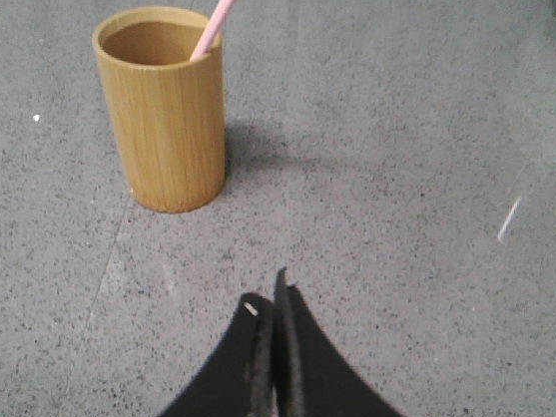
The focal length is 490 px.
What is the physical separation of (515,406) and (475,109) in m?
0.295

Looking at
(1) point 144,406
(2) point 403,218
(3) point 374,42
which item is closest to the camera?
(1) point 144,406

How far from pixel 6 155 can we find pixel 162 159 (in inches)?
6.78

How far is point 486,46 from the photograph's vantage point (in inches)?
22.70

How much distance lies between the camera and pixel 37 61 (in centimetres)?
51.9

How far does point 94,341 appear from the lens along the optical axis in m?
0.308

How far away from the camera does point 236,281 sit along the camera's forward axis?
0.342 metres

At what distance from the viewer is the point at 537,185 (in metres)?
0.421

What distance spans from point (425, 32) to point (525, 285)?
35.9 cm

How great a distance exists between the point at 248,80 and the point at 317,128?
103 millimetres

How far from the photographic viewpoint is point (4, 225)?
1.201 ft

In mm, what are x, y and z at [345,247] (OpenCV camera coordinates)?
(50, 29, 366)

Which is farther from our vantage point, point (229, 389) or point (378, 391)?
point (378, 391)

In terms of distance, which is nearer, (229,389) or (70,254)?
(229,389)

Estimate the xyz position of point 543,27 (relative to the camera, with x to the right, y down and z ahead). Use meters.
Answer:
(0.325, -0.222, 0.612)

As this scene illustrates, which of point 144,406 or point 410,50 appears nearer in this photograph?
point 144,406

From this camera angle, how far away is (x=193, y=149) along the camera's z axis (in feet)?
1.118

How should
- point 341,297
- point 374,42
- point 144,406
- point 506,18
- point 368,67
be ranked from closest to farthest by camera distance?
point 144,406 < point 341,297 < point 368,67 < point 374,42 < point 506,18

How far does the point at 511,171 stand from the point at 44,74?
462 millimetres

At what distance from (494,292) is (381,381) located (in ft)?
0.353

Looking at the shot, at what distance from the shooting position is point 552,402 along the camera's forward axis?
0.297 meters

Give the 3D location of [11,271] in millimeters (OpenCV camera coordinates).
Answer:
(-185, 44, 340)

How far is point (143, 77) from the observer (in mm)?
291
